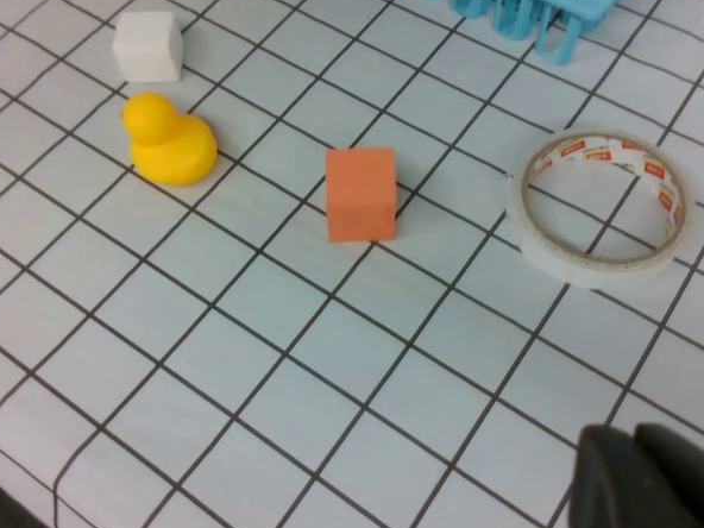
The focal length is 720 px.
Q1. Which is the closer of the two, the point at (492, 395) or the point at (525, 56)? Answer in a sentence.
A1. The nearer to the camera, of the point at (492, 395) and the point at (525, 56), is the point at (492, 395).

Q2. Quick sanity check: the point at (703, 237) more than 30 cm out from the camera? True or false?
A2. true

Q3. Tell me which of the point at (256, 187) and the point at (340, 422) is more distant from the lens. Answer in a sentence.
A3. In terms of distance to the camera, between the point at (256, 187) and the point at (340, 422) the larger belongs to the point at (256, 187).

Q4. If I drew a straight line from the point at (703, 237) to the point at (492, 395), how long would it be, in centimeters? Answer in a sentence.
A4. distance from the point at (703, 237) to the point at (492, 395) is roughly 15.1 cm

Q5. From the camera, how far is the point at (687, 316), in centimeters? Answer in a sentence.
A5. The camera is separated from the point at (687, 316) by 37.2 cm.

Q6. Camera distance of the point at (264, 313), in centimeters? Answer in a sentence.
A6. Relative to the camera, the point at (264, 313) sits at a depth of 37.3 cm.

